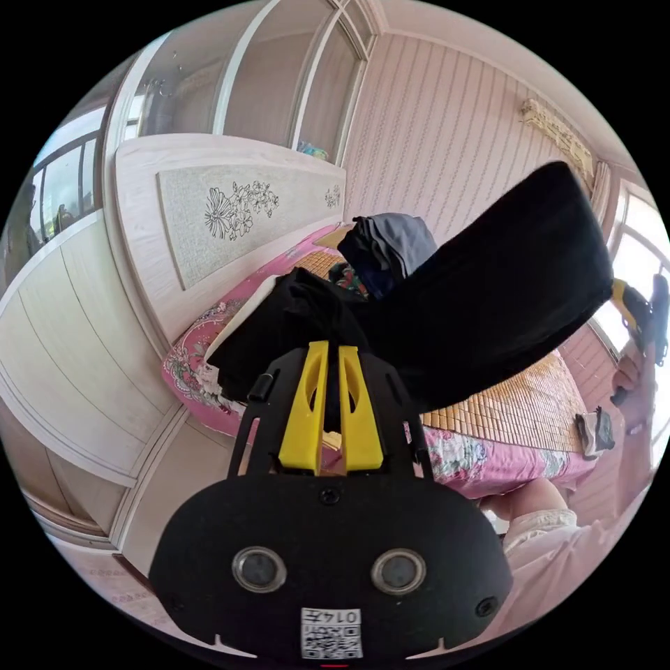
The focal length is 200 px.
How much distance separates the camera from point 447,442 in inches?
17.60

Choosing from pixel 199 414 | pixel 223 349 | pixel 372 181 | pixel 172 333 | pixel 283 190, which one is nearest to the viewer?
pixel 223 349

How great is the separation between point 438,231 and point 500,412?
1.949 metres

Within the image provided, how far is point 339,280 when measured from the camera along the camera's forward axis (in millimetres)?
679

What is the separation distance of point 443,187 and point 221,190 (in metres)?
2.045

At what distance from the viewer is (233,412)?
1.540 ft

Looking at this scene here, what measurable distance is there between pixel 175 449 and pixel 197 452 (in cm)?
13.2

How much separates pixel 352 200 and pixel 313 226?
3.016 ft

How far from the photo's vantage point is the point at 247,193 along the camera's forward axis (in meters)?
0.582

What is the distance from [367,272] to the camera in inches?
20.52

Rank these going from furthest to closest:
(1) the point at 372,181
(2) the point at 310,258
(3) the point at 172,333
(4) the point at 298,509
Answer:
1. (1) the point at 372,181
2. (2) the point at 310,258
3. (3) the point at 172,333
4. (4) the point at 298,509

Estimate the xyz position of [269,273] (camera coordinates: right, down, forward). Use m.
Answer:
(-0.313, -0.314, 0.836)

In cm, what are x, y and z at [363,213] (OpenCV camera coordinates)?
(27.8, -138.0, 184.8)

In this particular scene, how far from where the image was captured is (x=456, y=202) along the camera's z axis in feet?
4.892

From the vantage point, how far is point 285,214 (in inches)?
34.61

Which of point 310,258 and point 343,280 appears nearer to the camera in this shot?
point 343,280

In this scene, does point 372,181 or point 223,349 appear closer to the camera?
point 223,349

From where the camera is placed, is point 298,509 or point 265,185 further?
point 265,185

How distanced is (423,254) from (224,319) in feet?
2.266

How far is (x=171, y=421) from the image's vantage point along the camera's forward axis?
75.7 centimetres

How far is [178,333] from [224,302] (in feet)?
0.682

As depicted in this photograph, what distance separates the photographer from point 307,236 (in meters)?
1.224

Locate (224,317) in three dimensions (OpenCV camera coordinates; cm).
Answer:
(-38.6, -8.5, 60.4)
